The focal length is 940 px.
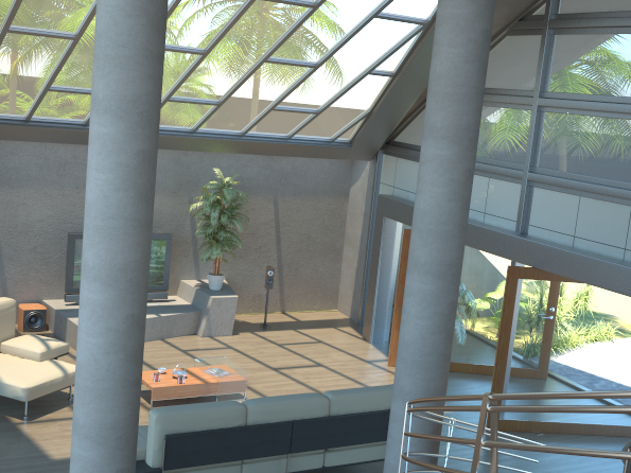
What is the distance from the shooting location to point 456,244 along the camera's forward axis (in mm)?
6408

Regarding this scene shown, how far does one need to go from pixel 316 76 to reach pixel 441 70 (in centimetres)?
600

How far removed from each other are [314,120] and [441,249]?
24.2 ft

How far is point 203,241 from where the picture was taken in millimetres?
14886

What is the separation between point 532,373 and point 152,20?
7419mm

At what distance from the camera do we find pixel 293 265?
624 inches

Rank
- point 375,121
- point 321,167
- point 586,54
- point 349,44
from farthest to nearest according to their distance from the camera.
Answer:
point 321,167 > point 375,121 > point 349,44 > point 586,54

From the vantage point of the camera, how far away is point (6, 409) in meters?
10.2

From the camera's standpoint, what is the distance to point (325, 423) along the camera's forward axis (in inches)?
344

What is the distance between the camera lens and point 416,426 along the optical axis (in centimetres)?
657

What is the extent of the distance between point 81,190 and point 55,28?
411 cm

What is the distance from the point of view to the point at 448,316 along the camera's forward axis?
6.49m

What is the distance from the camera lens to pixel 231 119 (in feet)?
42.6

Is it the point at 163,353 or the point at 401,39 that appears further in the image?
the point at 163,353

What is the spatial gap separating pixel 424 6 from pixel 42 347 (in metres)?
5.83

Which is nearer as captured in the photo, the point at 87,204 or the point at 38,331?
the point at 87,204

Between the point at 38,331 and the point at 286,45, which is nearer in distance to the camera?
the point at 286,45

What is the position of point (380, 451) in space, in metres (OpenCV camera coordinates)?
(0.64, 2.12, 9.23)

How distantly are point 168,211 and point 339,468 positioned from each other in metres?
6.25

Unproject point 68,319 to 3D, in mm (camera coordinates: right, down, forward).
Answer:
(-3369, 1137, 12804)

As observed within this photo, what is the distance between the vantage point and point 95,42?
5082 millimetres

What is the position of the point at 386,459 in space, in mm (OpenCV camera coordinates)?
(512, 1610, 6753)

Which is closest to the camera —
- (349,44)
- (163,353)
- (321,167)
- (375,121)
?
(349,44)
